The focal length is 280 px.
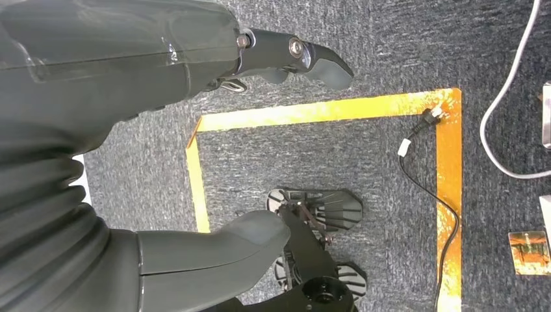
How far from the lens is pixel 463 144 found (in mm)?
215

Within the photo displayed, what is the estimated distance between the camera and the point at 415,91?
0.221 m

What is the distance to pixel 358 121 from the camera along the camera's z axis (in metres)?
0.243

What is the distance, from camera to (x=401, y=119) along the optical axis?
22.8 cm

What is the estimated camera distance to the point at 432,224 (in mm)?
234

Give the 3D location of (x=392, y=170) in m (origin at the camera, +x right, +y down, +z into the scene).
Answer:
(0.099, 0.011, 0.239)

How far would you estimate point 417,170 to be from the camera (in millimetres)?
232

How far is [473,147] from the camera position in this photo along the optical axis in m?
0.213

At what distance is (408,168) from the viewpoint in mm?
234

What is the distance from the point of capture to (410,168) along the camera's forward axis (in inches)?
9.20
